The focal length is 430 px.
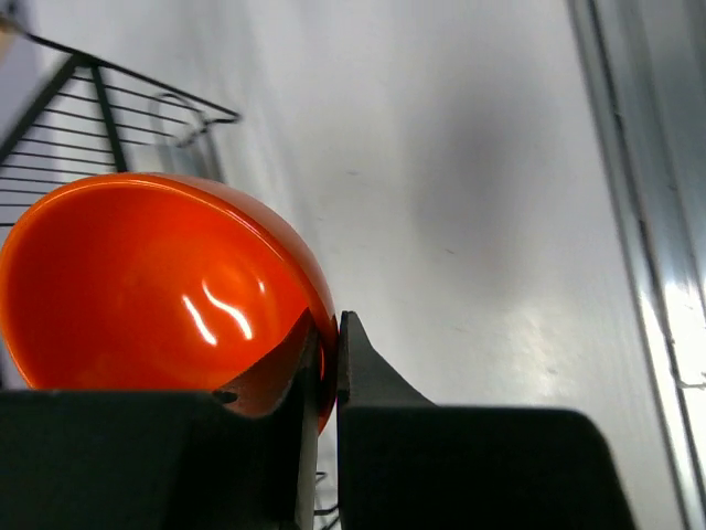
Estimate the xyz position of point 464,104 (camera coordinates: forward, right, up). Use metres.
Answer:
(0.312, 0.082, 0.119)

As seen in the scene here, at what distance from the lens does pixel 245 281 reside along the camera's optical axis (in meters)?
0.167

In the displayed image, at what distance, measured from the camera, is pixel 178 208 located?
151 mm

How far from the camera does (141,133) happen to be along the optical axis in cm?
52.4

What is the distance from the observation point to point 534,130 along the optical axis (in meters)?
0.289

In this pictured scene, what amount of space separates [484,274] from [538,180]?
74 mm

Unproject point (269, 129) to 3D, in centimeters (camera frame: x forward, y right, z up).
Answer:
(41.4, -7.9, 13.3)

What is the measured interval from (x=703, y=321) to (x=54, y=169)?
2.596ft

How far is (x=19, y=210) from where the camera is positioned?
60.6cm

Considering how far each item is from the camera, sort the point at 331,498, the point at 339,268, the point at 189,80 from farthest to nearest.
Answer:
the point at 189,80, the point at 339,268, the point at 331,498

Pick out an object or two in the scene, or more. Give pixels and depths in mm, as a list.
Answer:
- bowl [154,288]: 168 mm

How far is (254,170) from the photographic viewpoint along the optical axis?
428mm

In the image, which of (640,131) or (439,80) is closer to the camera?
(640,131)

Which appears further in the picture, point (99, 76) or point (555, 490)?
point (99, 76)

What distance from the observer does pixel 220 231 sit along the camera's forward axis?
0.158m

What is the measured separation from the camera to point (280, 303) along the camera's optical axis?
16.2cm

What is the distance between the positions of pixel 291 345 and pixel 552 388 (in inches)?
9.76

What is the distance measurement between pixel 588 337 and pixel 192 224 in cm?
25.2
